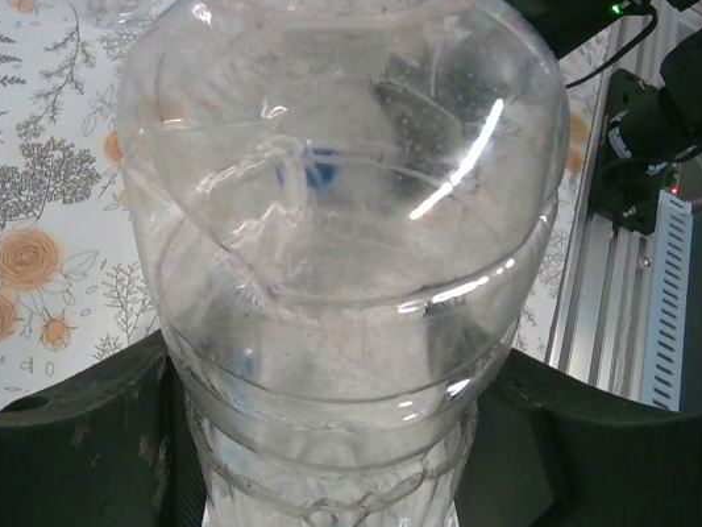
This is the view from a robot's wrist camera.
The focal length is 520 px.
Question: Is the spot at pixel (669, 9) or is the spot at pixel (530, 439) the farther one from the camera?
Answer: The spot at pixel (669, 9) is farther.

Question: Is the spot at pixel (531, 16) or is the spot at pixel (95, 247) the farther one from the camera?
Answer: The spot at pixel (95, 247) is farther.

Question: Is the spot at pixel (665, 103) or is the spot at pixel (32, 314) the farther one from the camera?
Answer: The spot at pixel (665, 103) is farther.

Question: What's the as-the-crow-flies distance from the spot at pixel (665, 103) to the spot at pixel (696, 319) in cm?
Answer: approx 20.4 cm

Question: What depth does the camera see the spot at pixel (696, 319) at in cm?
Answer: 50.3 cm, roughly.

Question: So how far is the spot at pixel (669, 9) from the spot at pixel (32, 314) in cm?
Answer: They're about 79.6 cm apart.

